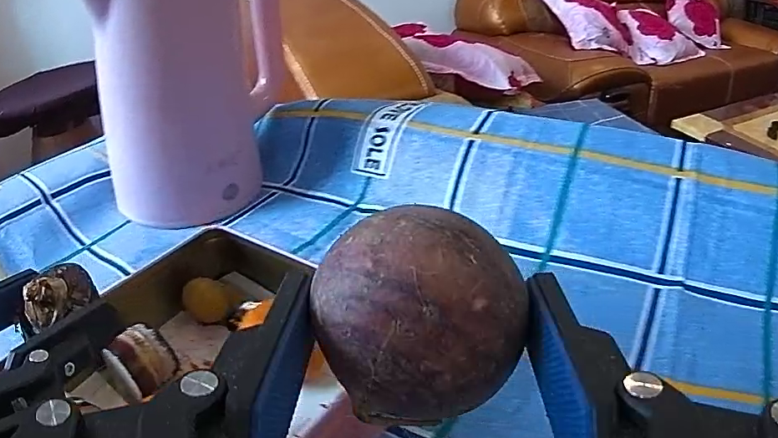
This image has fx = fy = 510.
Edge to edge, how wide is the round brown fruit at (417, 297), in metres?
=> About 0.044m
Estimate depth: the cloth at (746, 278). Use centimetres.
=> About 27.2cm
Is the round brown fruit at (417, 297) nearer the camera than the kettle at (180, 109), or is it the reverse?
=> The round brown fruit
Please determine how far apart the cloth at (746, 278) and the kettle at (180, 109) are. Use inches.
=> About 16.1in
